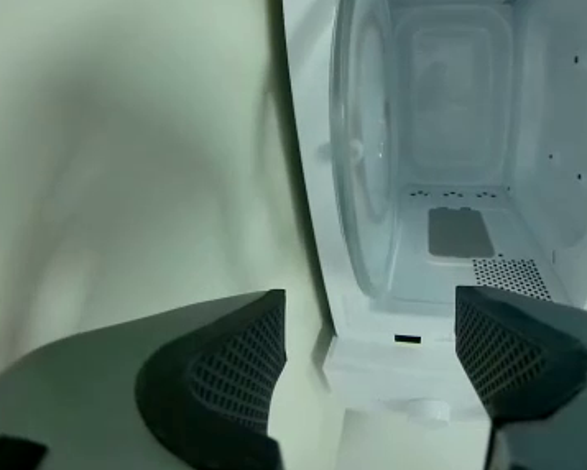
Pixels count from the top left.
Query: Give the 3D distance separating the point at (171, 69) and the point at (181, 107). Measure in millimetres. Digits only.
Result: 19
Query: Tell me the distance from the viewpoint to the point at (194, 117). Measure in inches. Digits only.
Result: 4.9
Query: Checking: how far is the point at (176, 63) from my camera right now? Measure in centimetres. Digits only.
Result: 10.4
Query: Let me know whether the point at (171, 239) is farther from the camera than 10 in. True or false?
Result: False.
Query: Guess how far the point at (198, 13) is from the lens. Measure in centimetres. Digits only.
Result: 10.1
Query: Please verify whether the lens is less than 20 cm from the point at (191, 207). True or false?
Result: True.
